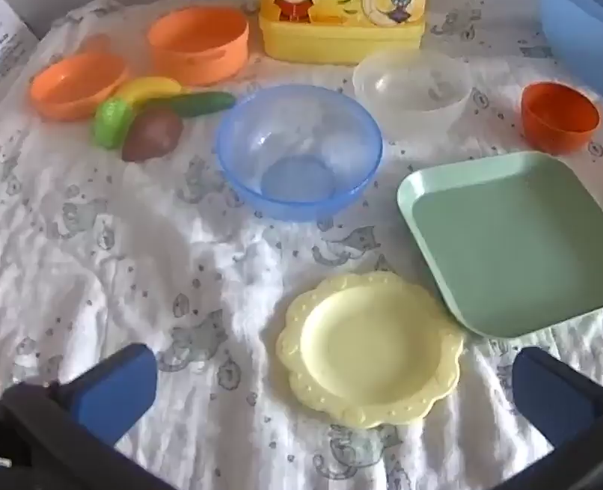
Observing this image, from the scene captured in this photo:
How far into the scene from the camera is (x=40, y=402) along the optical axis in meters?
0.089

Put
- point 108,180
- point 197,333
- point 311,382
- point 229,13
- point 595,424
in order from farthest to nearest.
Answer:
point 229,13, point 108,180, point 197,333, point 311,382, point 595,424

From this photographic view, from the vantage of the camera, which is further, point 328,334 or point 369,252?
point 369,252

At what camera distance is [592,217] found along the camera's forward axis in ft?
1.146

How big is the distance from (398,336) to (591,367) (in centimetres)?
11.6

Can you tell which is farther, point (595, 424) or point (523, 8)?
point (523, 8)

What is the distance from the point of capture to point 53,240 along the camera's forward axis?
0.360m

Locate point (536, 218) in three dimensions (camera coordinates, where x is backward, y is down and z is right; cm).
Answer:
(-35.9, -1.7, 16.1)

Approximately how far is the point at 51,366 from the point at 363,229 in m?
0.212

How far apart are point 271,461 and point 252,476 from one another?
0.012 meters

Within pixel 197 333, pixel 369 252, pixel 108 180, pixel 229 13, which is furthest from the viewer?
pixel 229 13

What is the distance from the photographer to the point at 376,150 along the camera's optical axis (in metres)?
0.345

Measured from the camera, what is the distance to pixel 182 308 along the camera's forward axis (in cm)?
32.0

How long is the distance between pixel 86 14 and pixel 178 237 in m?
0.362

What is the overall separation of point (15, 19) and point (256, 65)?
37.8cm

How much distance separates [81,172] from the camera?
402 millimetres

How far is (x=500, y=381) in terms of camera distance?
11.24 inches

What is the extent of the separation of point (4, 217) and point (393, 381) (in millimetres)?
302

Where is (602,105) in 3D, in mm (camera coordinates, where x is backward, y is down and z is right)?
(-440, -125, 272)

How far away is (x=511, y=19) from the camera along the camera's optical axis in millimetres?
517

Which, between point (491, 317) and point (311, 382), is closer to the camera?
point (311, 382)

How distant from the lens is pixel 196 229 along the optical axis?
351mm

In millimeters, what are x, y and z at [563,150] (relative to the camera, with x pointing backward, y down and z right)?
(-392, -72, 202)
